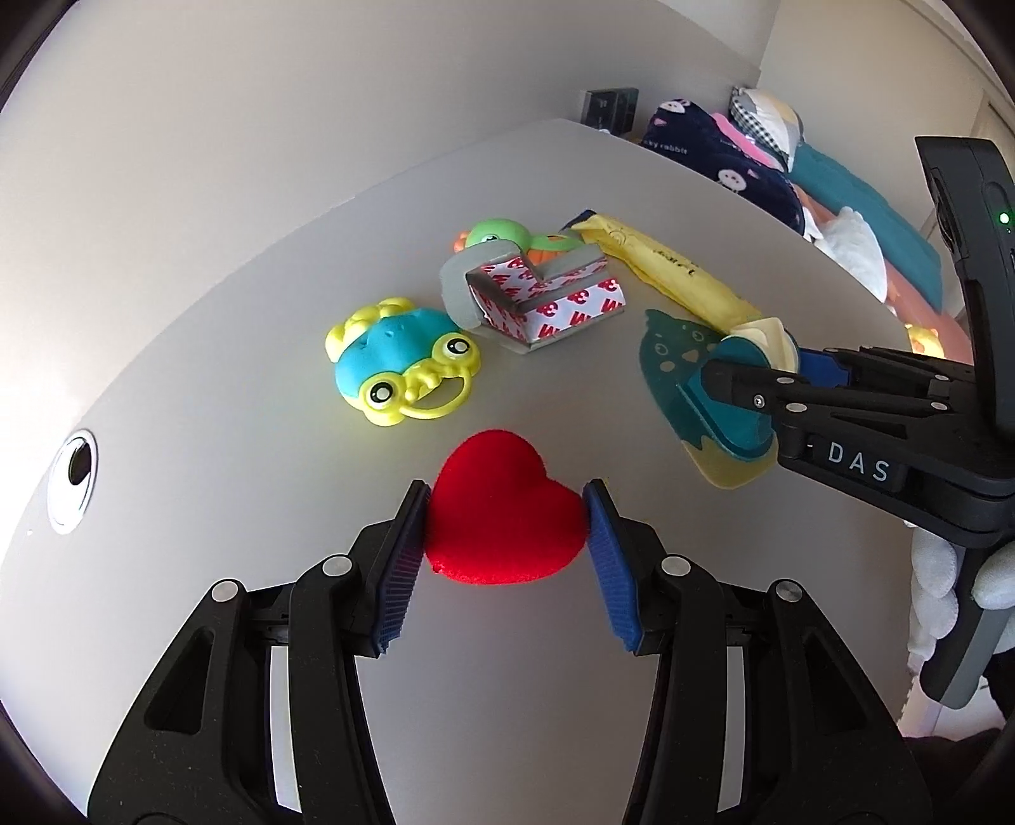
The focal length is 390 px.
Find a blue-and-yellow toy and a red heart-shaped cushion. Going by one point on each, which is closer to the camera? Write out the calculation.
Blue-and-yellow toy: at (392, 353), depth ≈ 14.0 cm
Red heart-shaped cushion: at (502, 522), depth ≈ 10.2 cm
Compare the depths: 10.2 < 14.0
Closer to the camera: red heart-shaped cushion
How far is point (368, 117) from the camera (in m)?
0.211
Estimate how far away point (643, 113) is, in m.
0.533
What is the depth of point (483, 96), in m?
0.277
